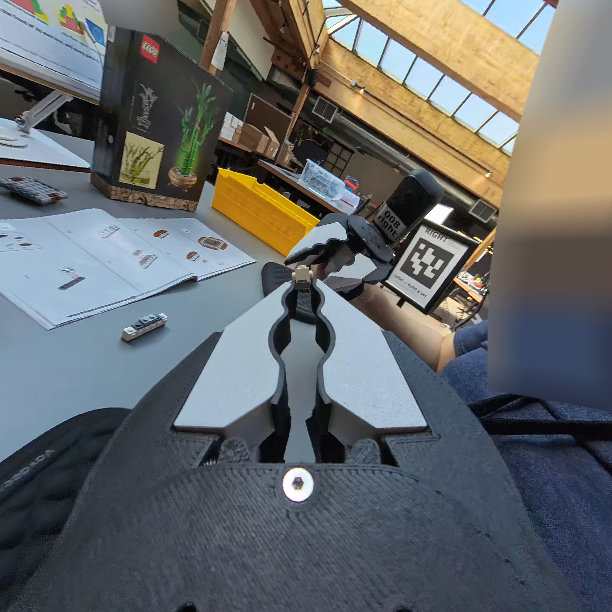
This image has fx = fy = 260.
The range from the camera to the spot at (253,101) is 4531 millimeters.
Measured from the camera, the spot at (378,231) is 331 millimeters away.
The camera is separated from the spot at (273,194) by 844 millimeters.
The distance of the spot at (378,231) from the spot at (218,105) is about 441 millimeters.
The spot at (1,48) is at a depth of 329 millimeters.
The camera depth at the spot at (218,105) is 510 millimeters.
Seen from the camera, the spot at (415,320) lies at a depth of 428 millimeters.
